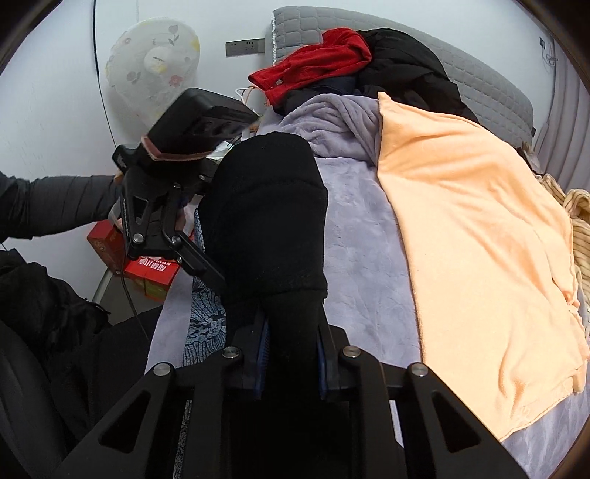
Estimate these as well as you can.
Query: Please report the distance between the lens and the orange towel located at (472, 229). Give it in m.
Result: 0.315 metres
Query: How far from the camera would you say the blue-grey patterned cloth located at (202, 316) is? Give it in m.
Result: 0.182 metres
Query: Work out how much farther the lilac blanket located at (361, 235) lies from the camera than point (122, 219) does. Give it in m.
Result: 0.180 metres
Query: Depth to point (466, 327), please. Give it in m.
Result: 0.204 metres
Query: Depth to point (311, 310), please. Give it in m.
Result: 0.097 metres
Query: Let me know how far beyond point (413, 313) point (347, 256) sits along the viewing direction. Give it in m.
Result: 0.054 metres
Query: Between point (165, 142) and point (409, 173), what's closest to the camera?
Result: point (165, 142)
